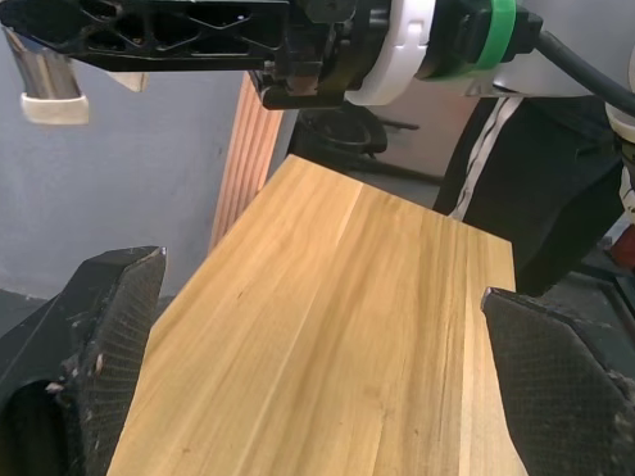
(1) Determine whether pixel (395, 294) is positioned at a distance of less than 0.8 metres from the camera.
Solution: yep
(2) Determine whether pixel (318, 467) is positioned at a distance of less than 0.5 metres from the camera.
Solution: yep
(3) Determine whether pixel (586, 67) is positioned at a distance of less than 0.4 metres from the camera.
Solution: yep
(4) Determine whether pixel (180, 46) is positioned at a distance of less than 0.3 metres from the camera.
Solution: yep
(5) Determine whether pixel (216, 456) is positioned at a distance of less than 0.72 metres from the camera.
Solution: yep
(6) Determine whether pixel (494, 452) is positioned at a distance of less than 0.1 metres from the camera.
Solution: nope
